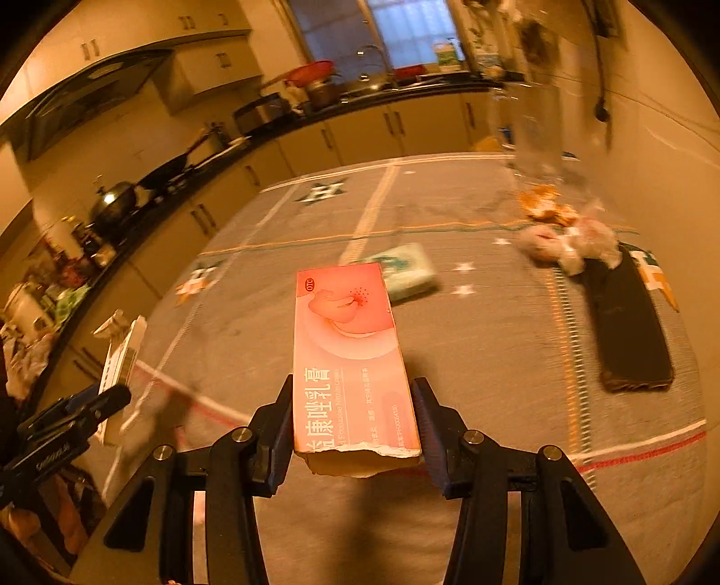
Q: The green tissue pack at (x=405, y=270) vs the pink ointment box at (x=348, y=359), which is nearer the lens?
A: The pink ointment box.
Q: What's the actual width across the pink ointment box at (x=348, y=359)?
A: 4.6 centimeters.
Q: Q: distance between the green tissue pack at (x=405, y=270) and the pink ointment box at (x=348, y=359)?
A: 14.0 centimeters.
